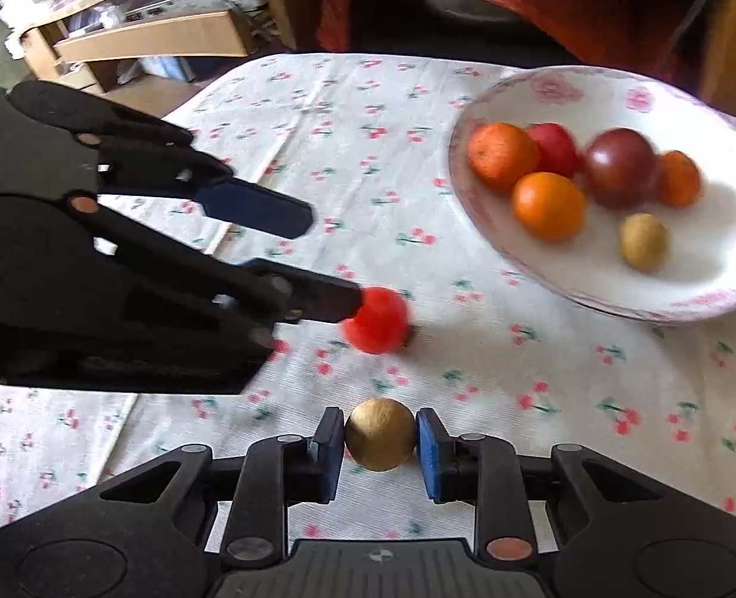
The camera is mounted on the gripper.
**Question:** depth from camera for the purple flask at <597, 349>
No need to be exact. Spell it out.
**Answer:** Not visible.

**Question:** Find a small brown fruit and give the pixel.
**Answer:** <380, 433>

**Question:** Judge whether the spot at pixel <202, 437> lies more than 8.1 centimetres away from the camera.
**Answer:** Yes.

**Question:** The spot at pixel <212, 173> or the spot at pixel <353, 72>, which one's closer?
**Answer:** The spot at pixel <212, 173>.

